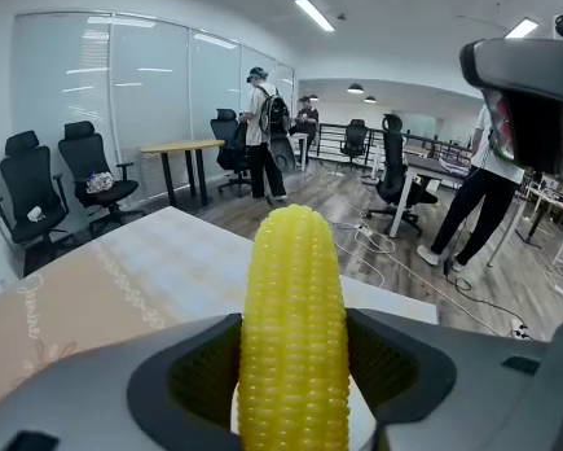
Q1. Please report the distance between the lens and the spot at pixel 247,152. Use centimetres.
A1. The camera is 229.3 cm from the spot at pixel 247,152.

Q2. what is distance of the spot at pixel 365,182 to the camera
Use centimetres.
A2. I'd estimate 356.7 cm.

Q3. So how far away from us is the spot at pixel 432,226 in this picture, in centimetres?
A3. About 206.9 cm.

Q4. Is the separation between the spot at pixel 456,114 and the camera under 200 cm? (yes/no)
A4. no

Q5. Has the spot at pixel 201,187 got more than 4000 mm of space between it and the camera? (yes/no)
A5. no

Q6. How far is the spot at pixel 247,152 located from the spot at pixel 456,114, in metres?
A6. Somewhere around 5.281 m.

